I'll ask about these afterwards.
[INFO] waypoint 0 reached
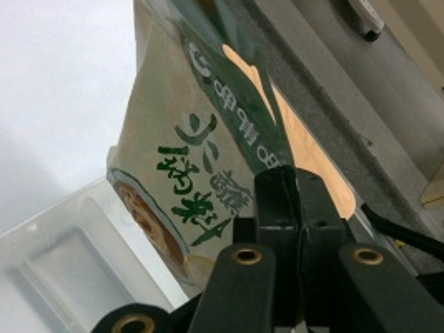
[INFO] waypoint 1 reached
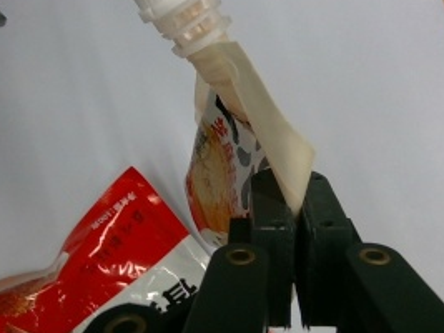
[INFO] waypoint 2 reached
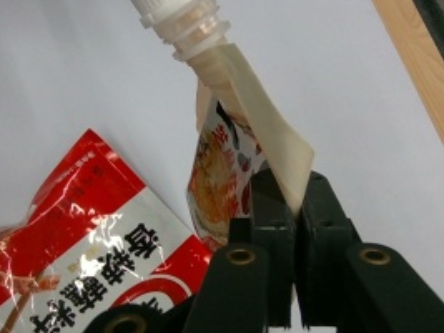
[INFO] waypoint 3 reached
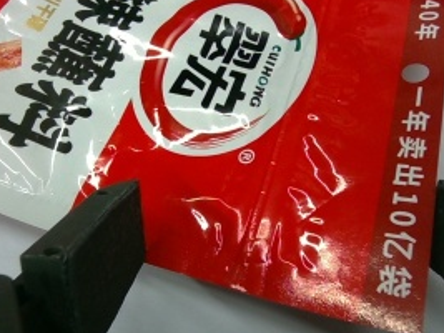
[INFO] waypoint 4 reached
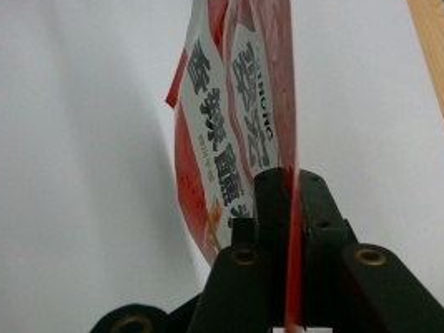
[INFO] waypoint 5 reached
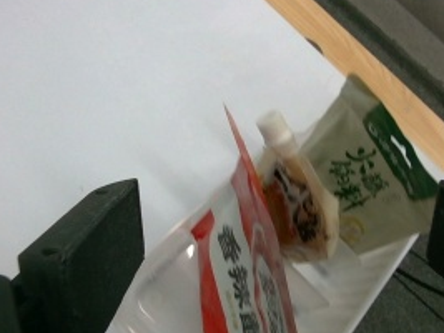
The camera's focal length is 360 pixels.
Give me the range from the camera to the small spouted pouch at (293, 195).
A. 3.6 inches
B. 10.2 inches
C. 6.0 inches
B.
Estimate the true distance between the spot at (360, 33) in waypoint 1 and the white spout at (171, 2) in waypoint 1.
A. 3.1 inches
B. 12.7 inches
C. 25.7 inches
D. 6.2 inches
B.
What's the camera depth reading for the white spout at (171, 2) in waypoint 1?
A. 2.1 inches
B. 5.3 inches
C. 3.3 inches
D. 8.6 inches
C.
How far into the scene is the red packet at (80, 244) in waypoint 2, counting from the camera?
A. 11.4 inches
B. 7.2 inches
A.
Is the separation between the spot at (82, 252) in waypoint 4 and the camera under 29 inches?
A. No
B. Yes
B.
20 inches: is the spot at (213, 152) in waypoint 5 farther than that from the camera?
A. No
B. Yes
A.
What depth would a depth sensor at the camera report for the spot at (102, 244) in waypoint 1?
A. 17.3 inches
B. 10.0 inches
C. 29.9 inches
B.
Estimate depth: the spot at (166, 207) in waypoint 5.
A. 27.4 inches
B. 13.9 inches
B.
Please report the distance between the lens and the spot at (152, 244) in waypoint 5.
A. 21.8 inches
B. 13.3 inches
B.
